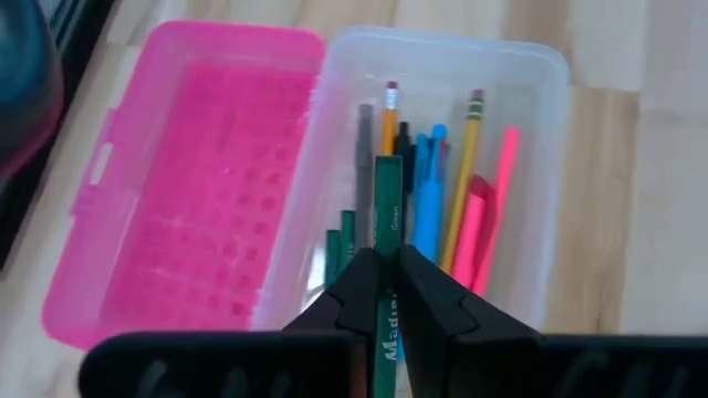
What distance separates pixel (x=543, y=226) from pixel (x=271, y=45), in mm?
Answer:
About 201 mm
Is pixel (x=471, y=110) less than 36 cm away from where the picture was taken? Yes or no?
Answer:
Yes
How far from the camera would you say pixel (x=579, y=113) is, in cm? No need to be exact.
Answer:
About 21 cm
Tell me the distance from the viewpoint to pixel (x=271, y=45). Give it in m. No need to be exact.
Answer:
About 0.23 m
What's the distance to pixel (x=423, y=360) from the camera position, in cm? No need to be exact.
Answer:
About 7 cm
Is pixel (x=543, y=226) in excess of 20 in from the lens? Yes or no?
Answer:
No
